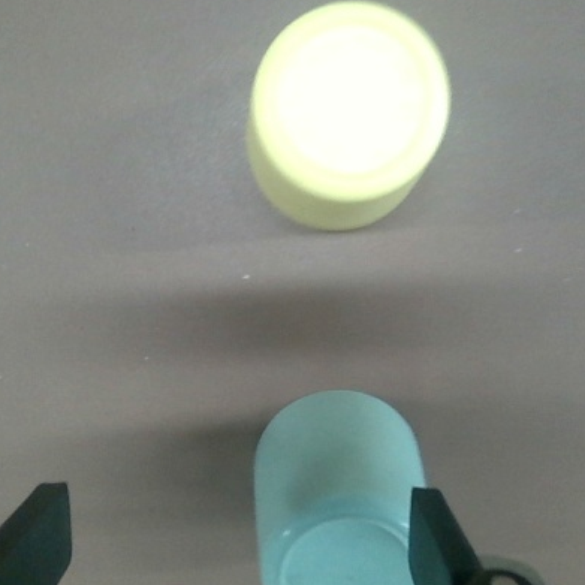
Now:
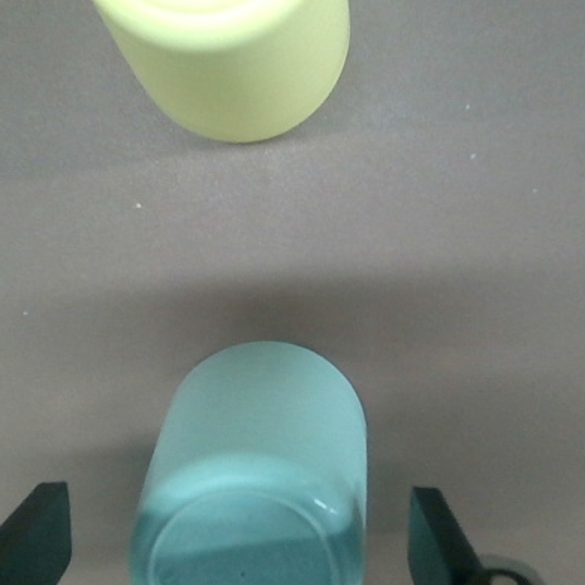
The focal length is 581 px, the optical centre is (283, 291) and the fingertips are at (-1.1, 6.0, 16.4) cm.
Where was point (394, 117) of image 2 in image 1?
[457, 216]
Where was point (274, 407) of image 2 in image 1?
[357, 447]
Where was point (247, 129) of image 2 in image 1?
[341, 224]
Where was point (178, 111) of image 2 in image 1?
[290, 211]
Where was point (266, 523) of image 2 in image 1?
[365, 540]
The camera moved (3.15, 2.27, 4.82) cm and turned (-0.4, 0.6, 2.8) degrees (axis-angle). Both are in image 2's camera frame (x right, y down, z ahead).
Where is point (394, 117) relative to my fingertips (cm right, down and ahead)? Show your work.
Match in image 1: (457, 216)
Lens distortion: small
With the camera's turn undone = (457, 216) rotated by (0.4, -0.6, -2.8) degrees = (447, 204)
Shift in y = 204 - 117 = 87 px
Pixels from centre = 204 - 291 = -87 px
Depth = (focal length · move down - pixels from centre · move ahead) / shift = (581 · 2.27 - (-87) · 4.82) / 87 = (1318.87 - (-419.34)) / 87 = 1738.21 / 87 = 20.0 cm
Right of the camera = (x - centre x) · depth / focal length = (394 - 283) · 20.0 / 581 = 3.8 cm
Down from the camera = (y - centre y) · depth / focal length = (117 - 291) · 20.0 / 581 = -6.0 cm
Offset = (right, down, depth) - fingertips = (3.8, -6.0, 20.0) - (-1.1, 6.0, 16.4) = (4.9, -12.0, 3.6) cm
Between the fingers? no
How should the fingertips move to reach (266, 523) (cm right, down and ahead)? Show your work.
Match in image 1: (365, 540)
Lens distortion: small
With the camera's turn undone = (365, 540) rotated by (0.4, -0.6, -2.8) degrees = (370, 531)
Shift in x = 370 - 266 = 104 px
Pixels from centre = 370 - 283 = 87 px
Depth = (focal length · move right - pixels from centre · move ahead) / shift = (581 · 3.15 - 87 · 4.82) / 104 = (1830.15 - 419.34) / 104 = 1410.81 / 104 = 13.6 cm
Right of the camera = (x - centre x) · depth / focal length = (266 - 283) · 13.6 / 581 = -0.4 cm
Down from the camera = (y - centre y) · depth / focal length = (523 - 291) · 13.6 / 581 = 5.4 cm
Offset = (right, down, depth) - fingertips = (-0.4, 5.4, 13.6) - (-1.1, 6.0, 16.4) = (0.7, -0.6, -2.8) cm
Between the fingers? maybe
